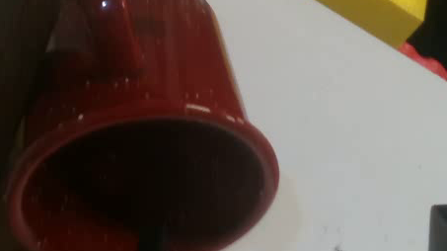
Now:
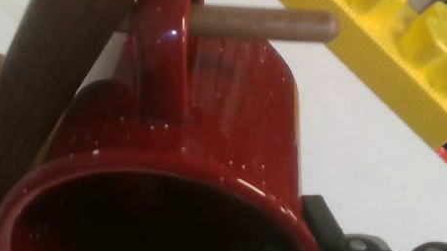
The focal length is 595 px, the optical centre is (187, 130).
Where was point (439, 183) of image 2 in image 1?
[400, 74]
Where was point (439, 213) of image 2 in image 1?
[404, 102]
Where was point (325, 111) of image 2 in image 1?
[279, 31]
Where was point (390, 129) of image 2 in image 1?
[344, 35]
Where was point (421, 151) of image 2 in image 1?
[378, 49]
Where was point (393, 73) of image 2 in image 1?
out of view
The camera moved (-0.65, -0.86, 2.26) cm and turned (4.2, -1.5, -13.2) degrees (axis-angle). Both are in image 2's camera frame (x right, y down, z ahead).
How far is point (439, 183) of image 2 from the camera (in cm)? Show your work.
Same point in image 1: (400, 74)
Lens distortion: small
Corrected for the turn = (400, 74) rotated by (-4.2, 1.5, 13.2) degrees = (420, 169)
Parallax in x = 420 − 439 = -19 px
Pixels from centre = 420 − 187 = 233 px
Depth = (focal length × move right − pixels from centre × move ahead) / parallax = (595 × (-0.65) − 233 × 2.26) / (-19) = (-386.75 − 526.58) / (-19) = -913.33 / (-19) = 48.1 cm
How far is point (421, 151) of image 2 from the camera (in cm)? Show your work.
Same point in image 1: (378, 49)
Lens distortion: small
Corrected for the turn = (378, 49) rotated by (-4.2, 1.5, 13.2) degrees = (403, 140)
Parallax in x = 403 − 421 = -18 px
Pixels from centre = 403 − 187 = 216 px
Depth = (focal length × move right − pixels from centre × move ahead) / parallax = (595 × (-0.65) − 216 × 2.26) / (-18) = (-386.75 − 488.16) / (-18) = -874.91 / (-18) = 48.6 cm
